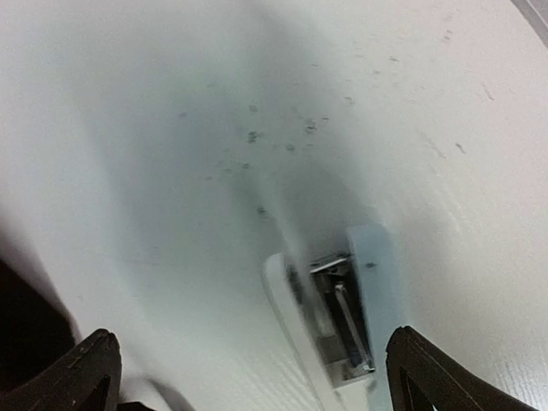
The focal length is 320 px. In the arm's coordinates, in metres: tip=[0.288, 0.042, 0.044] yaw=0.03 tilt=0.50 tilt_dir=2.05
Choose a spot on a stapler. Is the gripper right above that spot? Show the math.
Stapler: at (338, 314)
Spot straight below the gripper: (284, 300)
Offset right in the image ≈ 0.023 m
Offset up in the image ≈ 0.003 m
Image right, in the arm's axes = (cos(yaw), sin(yaw)) = (cos(0.03), sin(0.03)) = (1.000, 0.030)
Image up, in the arm's axes = (-sin(yaw), cos(yaw)) = (-0.030, 1.000)
Move = offset right × image right + offset up × image up = 0.023 × (1.000, 0.030) + 0.003 × (-0.030, 1.000) = (0.023, 0.004) m
Target = tip + move = (0.288, 0.042) + (0.023, 0.004) = (0.311, 0.046) m
Length of the move = √(0.023² + 0.004²) = 0.023 m
Lined up (within 0.02 m)? 0.023 ≥ 0.02, so no
